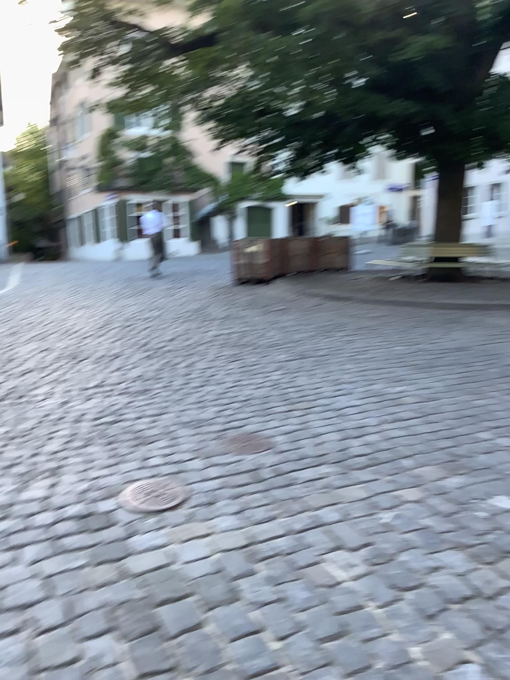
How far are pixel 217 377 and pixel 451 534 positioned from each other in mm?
2745

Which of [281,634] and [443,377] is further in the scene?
[443,377]

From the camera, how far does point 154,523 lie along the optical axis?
2.46 metres

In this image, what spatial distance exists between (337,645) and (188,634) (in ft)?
1.52

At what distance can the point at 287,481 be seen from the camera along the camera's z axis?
2.86 m

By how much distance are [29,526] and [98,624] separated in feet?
2.58

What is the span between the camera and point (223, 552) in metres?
2.24

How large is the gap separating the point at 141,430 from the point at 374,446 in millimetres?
1458

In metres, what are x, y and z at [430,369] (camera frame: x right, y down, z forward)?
(1.53, 0.32, 4.90)

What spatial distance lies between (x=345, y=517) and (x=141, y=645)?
1.07 metres

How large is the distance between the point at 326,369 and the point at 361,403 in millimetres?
939

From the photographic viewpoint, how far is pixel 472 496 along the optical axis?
264 centimetres

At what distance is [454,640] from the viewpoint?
1.75 metres

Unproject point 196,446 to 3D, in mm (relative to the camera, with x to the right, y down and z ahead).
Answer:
(-338, 671, 3338)

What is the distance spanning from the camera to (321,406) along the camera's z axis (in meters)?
3.99

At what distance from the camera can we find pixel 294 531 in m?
2.39

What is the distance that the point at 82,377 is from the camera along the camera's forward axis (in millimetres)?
4840

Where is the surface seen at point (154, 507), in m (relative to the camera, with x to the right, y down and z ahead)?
(-0.46, 0.80, 2.59)

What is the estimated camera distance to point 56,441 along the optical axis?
135 inches
